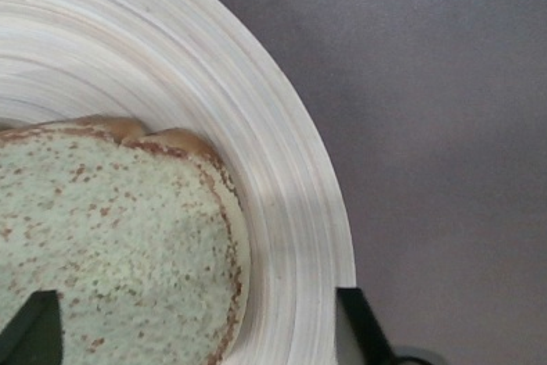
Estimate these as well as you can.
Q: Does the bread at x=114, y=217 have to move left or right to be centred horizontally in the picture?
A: right
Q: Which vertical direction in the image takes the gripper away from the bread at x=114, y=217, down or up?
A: down
